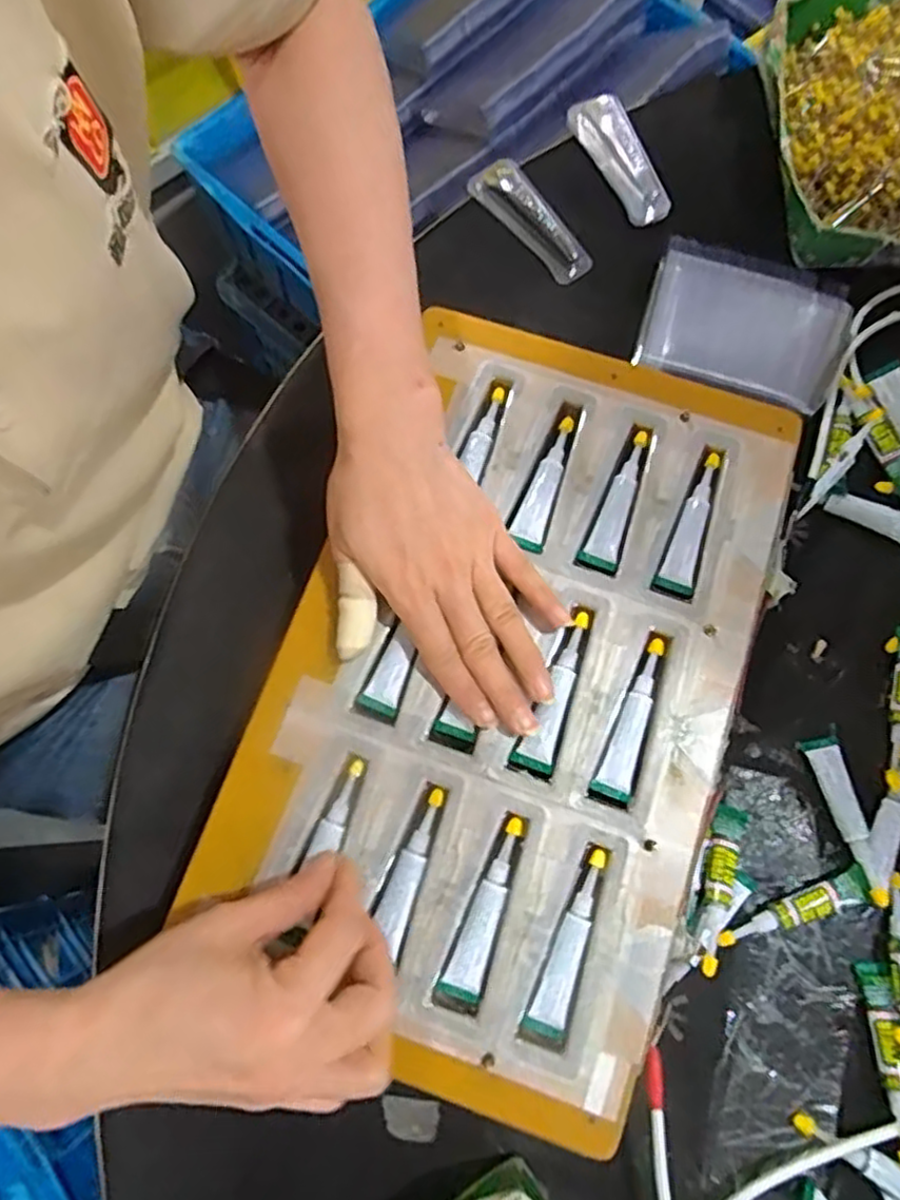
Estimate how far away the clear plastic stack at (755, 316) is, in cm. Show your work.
Endpoints: (648, 297), (841, 355)
Real size: about 12.7 cm
Apparent size = sqrt((841 - 648)^2 + (355 - 297)^2) = 202 px
Focal length: about 720 px
Distance = focal length * real size / apparent size = 720 * 12.7 / 202 = 45.3 cm
